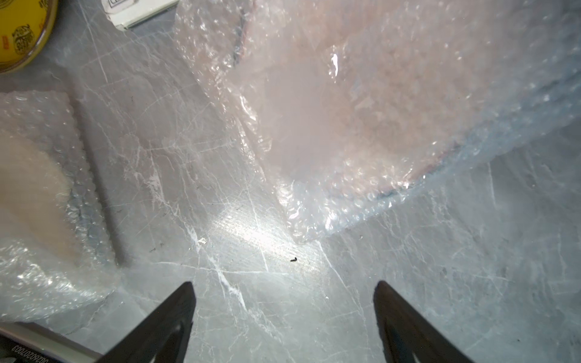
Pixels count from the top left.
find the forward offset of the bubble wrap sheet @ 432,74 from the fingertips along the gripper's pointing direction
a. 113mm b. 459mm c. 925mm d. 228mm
a.
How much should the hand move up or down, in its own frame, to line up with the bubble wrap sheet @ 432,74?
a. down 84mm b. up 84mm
b.
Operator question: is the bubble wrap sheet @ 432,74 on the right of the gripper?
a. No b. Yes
b.
